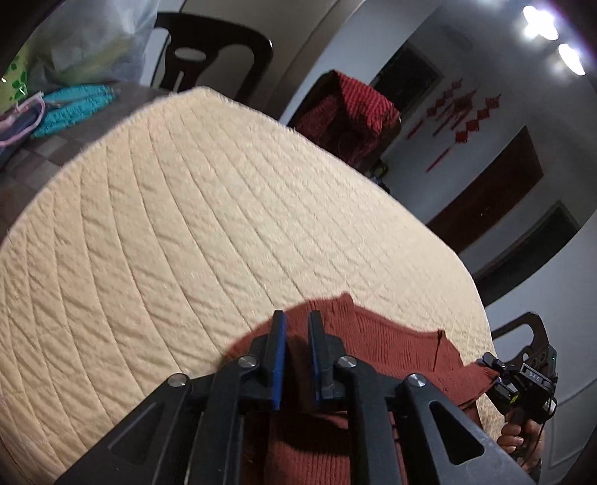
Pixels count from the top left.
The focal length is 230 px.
> Distance from the quilt at (186, 209) to the sweater at (391, 347) (centimeters)?
22.7 cm
> depth of the spot at (399, 272)
(Unit: centimeters)
31.4 cm
> how about the sweater at (391, 347), is it farther than 47 cm from the camera
No
> distance the spot at (422, 133) and the spot at (395, 191)
(Unit: centimeters)
95.4 cm
> Depth of the quilt at (186, 209) from the viewer (centimeters)?
18.6 cm
> the camera and the spot at (394, 244) more than 16 cm apart?
Yes
> Depth check: is the spot at (422, 133) in front of the spot at (206, 243) from the camera's point of view?
No
> Depth of the spot at (484, 266) minus depth of the spot at (374, 272) (centimeters)?
194.5 cm
